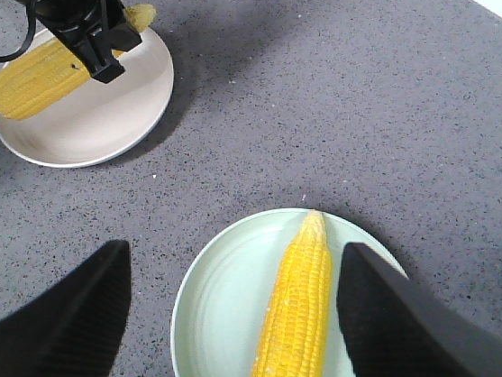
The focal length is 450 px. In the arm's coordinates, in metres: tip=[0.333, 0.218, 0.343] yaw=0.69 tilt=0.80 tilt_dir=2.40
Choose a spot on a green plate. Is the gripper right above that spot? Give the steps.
Green plate: pixel (212, 312)
Going straight down, the gripper lands at: (274, 332)
Error right in the picture ~ -0.051 m
Error up in the picture ~ 0.016 m
Picture right, in the arm's axes = (cos(yaw), sin(yaw)) = (cos(0.69), sin(0.69)) = (0.771, 0.637)
Picture up, in the arm's axes = (-sin(yaw), cos(yaw)) = (-0.637, 0.771)
Move = error right * picture right + error up * picture up = -0.051 * (0.771, 0.637) + 0.016 * (-0.637, 0.771) = (-0.050, -0.020) m
Goal = tip + move = (0.333, 0.218) + (-0.050, -0.020) = (0.283, 0.198) m
Distance to move = sqrt((-0.050)**2 + (-0.020)**2) = 0.054 m
Lined up (within 0.02 m)? 0.054 >= 0.02, so no
